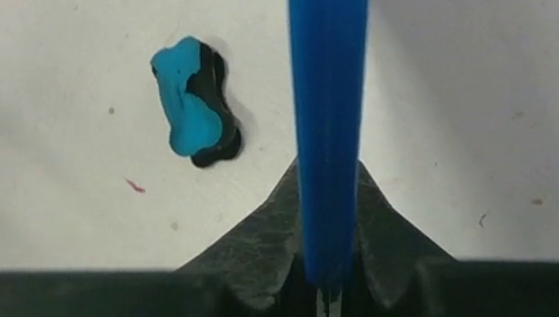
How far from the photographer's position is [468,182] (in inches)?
12.51

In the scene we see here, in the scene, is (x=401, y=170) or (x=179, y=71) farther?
(x=179, y=71)

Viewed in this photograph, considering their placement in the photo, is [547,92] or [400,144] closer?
[547,92]

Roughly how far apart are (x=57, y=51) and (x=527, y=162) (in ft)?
1.105

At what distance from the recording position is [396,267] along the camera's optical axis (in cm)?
8.2

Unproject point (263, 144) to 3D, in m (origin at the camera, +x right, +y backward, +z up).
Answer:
(-0.009, -0.373, 0.009)

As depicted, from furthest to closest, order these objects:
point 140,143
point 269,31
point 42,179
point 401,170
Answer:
1. point 42,179
2. point 140,143
3. point 269,31
4. point 401,170

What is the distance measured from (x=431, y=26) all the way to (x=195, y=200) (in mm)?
182

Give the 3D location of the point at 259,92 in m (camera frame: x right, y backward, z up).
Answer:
(-0.012, -0.376, 0.042)

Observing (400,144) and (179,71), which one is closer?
(400,144)

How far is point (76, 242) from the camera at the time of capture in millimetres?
433

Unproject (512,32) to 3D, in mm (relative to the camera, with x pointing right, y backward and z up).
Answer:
(126, -309, 68)

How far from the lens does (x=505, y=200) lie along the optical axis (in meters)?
0.309

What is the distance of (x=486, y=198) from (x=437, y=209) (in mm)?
27

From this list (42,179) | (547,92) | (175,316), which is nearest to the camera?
(175,316)

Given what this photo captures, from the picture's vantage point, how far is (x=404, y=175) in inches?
13.12

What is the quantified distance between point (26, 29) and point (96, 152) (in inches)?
4.71

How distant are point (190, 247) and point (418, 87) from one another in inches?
6.88

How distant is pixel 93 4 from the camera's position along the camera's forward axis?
440 mm

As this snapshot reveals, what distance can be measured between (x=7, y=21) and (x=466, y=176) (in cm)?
36.7

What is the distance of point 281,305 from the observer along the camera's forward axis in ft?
0.240

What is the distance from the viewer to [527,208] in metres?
0.304

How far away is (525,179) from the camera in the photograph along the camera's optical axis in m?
0.305
